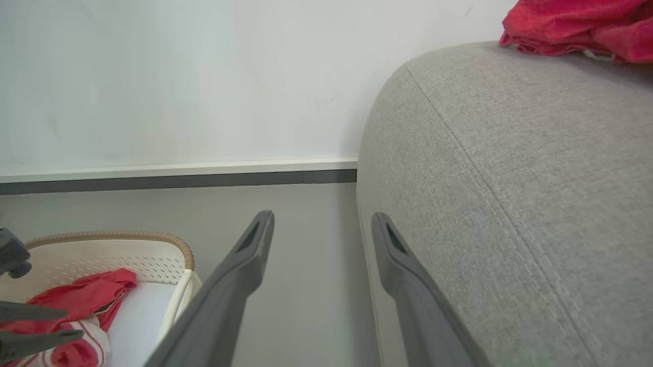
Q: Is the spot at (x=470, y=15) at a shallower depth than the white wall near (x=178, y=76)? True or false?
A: true
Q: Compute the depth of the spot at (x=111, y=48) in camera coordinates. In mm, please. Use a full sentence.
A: The range from the camera to the spot at (x=111, y=48) is 389 millimetres.
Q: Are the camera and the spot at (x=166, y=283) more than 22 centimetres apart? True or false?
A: true
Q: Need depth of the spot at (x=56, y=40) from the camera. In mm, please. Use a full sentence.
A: The spot at (x=56, y=40) appears at a camera distance of 372 millimetres.
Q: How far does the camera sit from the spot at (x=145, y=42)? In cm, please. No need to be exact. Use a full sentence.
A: From where the picture was taken, the spot at (x=145, y=42) is about 39 centimetres away.
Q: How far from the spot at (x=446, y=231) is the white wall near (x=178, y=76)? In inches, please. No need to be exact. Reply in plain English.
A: Straight-line distance, the white wall near (x=178, y=76) to the spot at (x=446, y=231): 19 inches.
